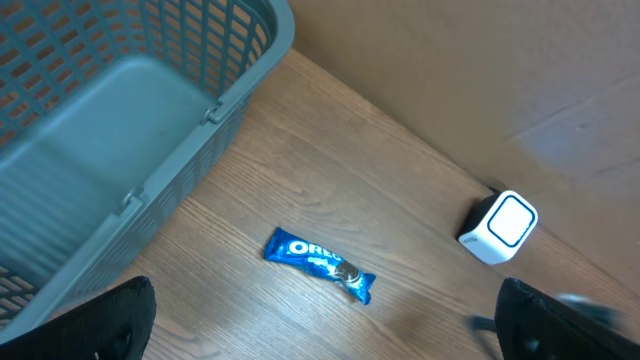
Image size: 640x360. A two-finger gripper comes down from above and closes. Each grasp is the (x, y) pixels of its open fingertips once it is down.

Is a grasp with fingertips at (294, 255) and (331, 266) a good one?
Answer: No

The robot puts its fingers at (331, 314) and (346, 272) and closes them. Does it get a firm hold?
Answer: No

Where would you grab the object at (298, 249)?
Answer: [[313, 282], [328, 247]]

